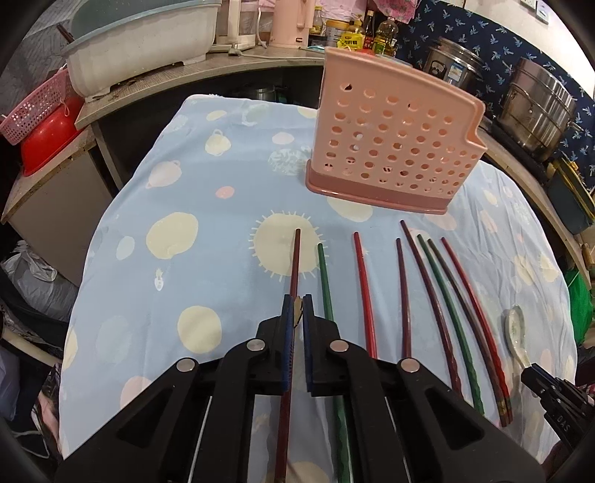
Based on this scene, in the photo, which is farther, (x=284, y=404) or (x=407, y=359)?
(x=284, y=404)

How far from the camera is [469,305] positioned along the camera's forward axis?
178 millimetres

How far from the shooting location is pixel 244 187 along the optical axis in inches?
9.17

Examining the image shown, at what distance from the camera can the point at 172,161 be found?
0.244m

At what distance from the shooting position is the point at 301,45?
620 mm

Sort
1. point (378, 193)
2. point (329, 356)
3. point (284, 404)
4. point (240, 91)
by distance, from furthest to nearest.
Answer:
point (240, 91), point (378, 193), point (284, 404), point (329, 356)

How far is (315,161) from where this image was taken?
0.220 m

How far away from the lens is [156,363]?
124mm

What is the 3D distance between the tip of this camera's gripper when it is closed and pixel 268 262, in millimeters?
62

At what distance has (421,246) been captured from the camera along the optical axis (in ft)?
0.705

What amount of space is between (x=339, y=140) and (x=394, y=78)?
0.255 ft

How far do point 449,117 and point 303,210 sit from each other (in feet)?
0.554

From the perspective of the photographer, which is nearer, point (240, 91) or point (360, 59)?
point (360, 59)

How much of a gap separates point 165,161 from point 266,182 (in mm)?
139

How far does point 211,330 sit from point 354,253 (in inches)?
5.34

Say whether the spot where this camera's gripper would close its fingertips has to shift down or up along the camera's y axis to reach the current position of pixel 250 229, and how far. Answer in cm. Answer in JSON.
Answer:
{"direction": "up", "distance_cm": 4.5}

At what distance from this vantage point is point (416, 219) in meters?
0.236

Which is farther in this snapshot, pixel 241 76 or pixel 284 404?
pixel 241 76

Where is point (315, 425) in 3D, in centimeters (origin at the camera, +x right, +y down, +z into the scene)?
(1.1, 12.4, 11.7)

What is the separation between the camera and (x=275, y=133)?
0.976 ft

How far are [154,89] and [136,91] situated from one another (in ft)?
0.125

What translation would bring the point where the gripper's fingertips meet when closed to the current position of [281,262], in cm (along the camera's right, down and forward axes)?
(-1.4, -1.7, 5.7)

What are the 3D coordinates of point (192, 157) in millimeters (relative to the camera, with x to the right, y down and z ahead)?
(-132, -105, 253)

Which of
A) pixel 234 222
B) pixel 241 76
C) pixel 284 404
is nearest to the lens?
pixel 284 404

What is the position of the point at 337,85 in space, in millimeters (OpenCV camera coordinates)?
(31, -123, 149)

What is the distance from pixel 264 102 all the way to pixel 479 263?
39.5 cm

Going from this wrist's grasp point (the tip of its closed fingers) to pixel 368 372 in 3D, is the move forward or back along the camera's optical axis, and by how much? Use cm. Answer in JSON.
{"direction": "back", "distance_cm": 6.9}
